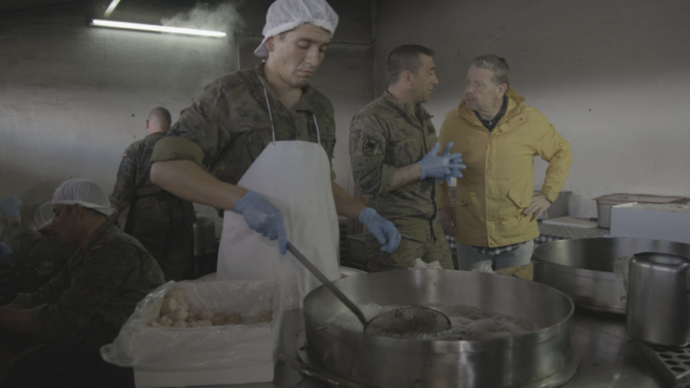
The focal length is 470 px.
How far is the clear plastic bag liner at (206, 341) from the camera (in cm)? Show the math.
Endpoints: (101, 348), (274, 345)
True size ≈ 32.1 cm
Size in the image = √((274 − 101)² + (348 − 345)²) = 173 px
Distance = focal length × true size ÷ size in the image = 470 × 32.1 ÷ 173 = 87.2 cm
